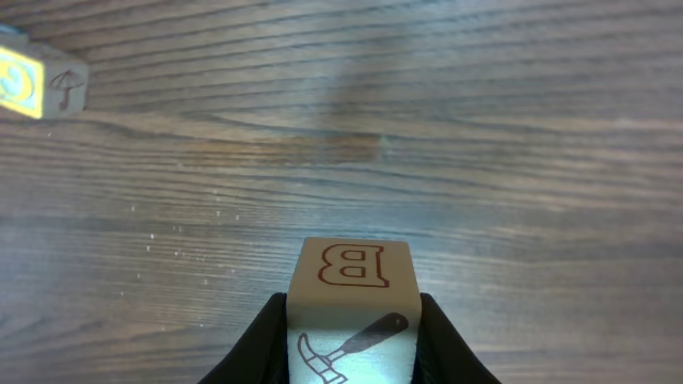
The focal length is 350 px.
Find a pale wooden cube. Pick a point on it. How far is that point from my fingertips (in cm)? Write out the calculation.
Where the fingertips would meet: pixel (339, 315), depth ≈ 9.5 cm
Pale wooden cube: pixel (354, 304), depth ≈ 8.0 cm
Ahead = object depth - fingertip depth = 8.0 - 9.5 = -1.5 cm
Right of the fingertips ≈ 0.4 cm
Down from the fingertips ≈ -0.8 cm
Straight-line distance = √(ahead² + right² + down²) = √((-1.5)² + 0.4² + (-0.8)²) = 1.7 cm
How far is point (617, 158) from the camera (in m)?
0.191
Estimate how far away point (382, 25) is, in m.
0.176
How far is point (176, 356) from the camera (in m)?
0.279
